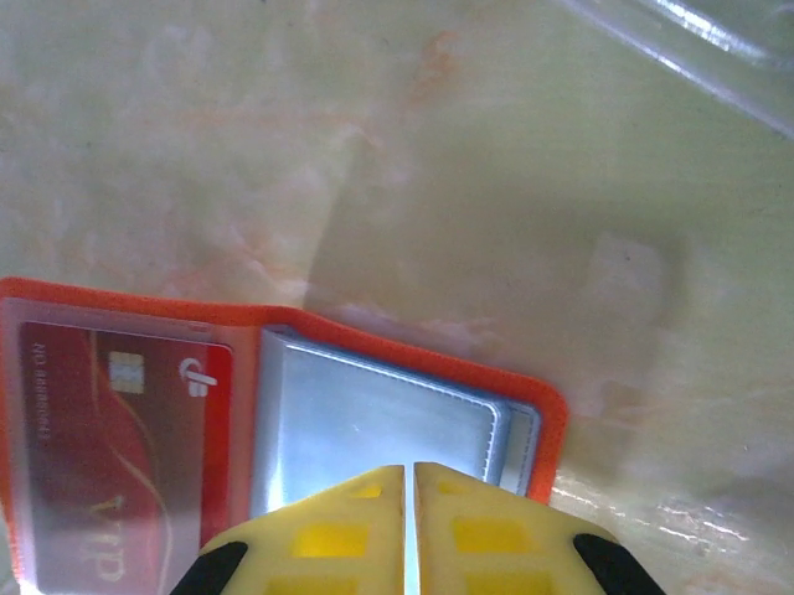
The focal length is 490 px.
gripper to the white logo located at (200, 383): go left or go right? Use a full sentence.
For alignment with the white logo located at (200, 383), the direction of travel is left.
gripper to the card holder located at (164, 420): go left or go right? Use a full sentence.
For alignment with the card holder located at (164, 420), the direction of travel is left.
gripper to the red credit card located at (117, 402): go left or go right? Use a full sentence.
For alignment with the red credit card located at (117, 402), the direction of travel is left.
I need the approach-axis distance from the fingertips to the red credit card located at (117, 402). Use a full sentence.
Ignoring sideways offset, the red credit card located at (117, 402) is ahead of the fingertips along the gripper's pointing direction by 3.2 centimeters.
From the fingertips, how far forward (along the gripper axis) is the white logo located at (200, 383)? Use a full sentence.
Looking down the gripper's axis, the fingertips are behind the white logo located at (200, 383) by 3.3 centimeters.
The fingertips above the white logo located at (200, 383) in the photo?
No.
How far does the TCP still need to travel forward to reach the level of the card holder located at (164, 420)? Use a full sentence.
Along where the gripper points, the separation between its tips and the card holder located at (164, 420) is 3.1 centimeters.
